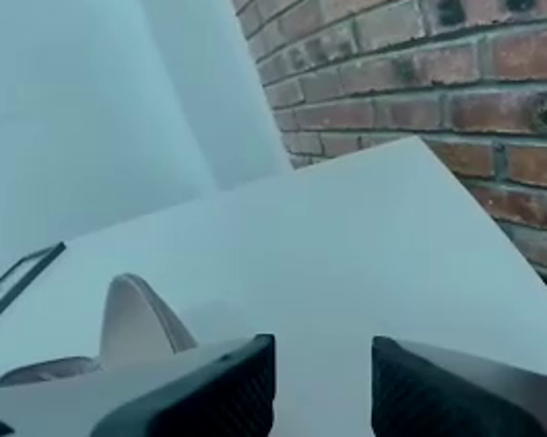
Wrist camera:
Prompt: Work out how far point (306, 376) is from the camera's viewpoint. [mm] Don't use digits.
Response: one hundred sixty millimetres

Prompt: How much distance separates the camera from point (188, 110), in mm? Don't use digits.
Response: six hundred eighty-three millimetres

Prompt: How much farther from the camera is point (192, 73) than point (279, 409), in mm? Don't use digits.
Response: five hundred eight millimetres

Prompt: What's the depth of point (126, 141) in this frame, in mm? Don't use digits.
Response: seven hundred fifteen millimetres

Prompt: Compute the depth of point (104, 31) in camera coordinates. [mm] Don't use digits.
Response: six hundred twenty millimetres

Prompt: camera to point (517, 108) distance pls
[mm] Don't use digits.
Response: two hundred fifty-one millimetres

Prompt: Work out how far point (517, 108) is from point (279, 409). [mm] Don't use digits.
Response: three hundred forty millimetres

